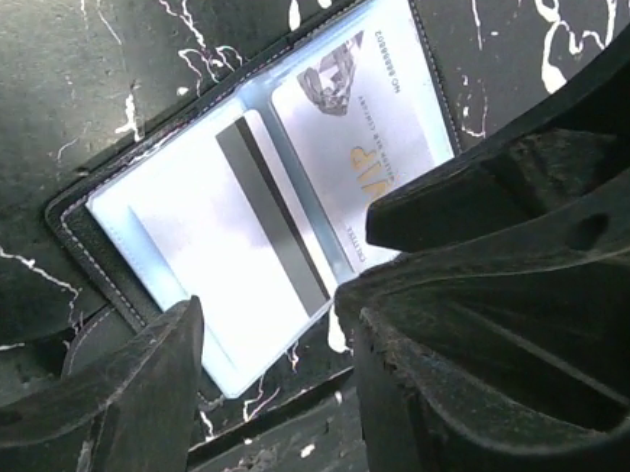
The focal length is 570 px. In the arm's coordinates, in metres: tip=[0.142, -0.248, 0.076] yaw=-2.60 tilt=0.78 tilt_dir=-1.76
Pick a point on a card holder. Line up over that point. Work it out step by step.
Card holder: pixel (255, 191)
Going straight down, the gripper lands at: (191, 260)
Gap right in the image ≈ 0.024 m
Gap up in the image ≈ 0.021 m
Image right, in the arm's axes = (cos(yaw), sin(yaw)) = (cos(-2.60), sin(-2.60)) = (-0.857, -0.516)
Image up, in the arm's axes = (-sin(yaw), cos(yaw)) = (0.516, -0.857)
Move = gap right * image right + gap up * image up = 0.024 * (-0.857, -0.516) + 0.021 * (0.516, -0.857) = (-0.010, -0.030) m
Goal = tip + move = (0.142, -0.248) + (-0.010, -0.030) = (0.132, -0.278) m
Length of the move = sqrt((-0.010)^2 + (-0.030)^2) = 0.032 m
Already lined up (within 0.02 m)? 0.032 >= 0.02, so no
